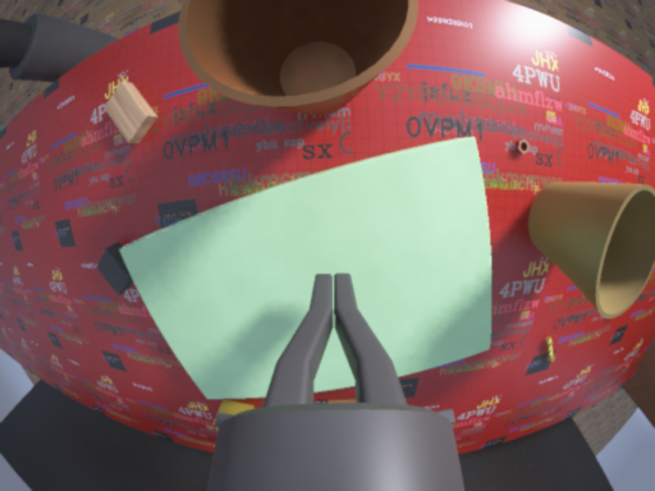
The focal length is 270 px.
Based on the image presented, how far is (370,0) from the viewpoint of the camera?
0.256ft

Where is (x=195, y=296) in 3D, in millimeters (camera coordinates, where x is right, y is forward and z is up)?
(-94, 176, -36)

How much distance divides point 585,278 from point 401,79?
16.5 centimetres

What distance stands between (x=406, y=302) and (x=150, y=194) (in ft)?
0.68

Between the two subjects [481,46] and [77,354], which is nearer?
[481,46]

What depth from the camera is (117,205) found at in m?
0.18

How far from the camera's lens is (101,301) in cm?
22.2

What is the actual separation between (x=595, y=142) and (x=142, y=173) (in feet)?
1.26

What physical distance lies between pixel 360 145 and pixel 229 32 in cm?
10.4

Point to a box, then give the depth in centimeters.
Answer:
(326, 223), 15.4 centimeters

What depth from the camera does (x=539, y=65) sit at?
13.0cm

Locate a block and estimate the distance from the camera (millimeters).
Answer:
(115,269), 184 millimeters

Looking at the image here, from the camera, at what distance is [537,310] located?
0.20 meters

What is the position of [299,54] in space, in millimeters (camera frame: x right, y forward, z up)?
(-17, 142, 121)

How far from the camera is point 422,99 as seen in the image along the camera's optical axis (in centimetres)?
15.1

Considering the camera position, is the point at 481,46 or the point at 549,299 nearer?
the point at 481,46

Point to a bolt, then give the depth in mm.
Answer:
(549, 349), 206 mm

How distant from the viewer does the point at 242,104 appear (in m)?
0.16

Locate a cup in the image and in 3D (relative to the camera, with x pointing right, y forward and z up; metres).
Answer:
(293, 47), at (-0.021, 0.138, 0.124)

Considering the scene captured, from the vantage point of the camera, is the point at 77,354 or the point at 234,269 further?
the point at 77,354

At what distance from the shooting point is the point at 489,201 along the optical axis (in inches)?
6.69

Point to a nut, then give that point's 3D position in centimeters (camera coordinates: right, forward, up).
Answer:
(525, 146), at (14.4, 15.2, 7.2)
